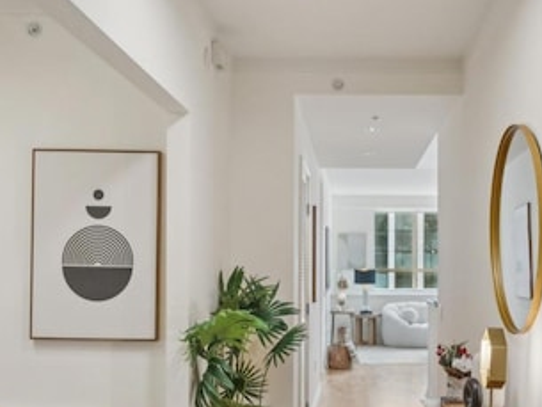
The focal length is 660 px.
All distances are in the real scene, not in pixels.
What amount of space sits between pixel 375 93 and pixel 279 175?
793 mm

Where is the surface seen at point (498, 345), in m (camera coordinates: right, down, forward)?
(0.80, 0.50, 2.26)

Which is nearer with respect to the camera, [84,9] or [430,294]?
[84,9]

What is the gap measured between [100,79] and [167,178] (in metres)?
0.62

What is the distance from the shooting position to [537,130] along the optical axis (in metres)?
2.34

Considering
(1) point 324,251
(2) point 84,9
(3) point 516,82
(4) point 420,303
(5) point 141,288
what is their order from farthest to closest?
(4) point 420,303
(1) point 324,251
(5) point 141,288
(3) point 516,82
(2) point 84,9

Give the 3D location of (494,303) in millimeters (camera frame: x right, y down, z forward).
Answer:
(1053, 467, 3023)

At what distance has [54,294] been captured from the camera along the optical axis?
3223 millimetres

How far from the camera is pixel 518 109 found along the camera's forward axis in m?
2.66

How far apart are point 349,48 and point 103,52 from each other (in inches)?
81.4

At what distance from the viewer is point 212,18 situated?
11.7 ft

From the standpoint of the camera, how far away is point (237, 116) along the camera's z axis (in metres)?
4.23

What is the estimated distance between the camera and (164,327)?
3203 millimetres

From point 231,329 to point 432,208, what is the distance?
9.12 metres

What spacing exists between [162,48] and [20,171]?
1.08 meters

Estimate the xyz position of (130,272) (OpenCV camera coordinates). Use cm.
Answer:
(-66, 33, 322)

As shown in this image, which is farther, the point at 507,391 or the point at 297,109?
the point at 297,109

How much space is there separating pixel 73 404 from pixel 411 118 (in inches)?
124

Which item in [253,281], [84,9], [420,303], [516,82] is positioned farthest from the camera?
[420,303]

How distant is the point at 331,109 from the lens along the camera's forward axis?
472 centimetres

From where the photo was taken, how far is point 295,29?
3682mm

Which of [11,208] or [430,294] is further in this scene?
[430,294]

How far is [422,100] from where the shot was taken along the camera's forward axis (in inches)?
170
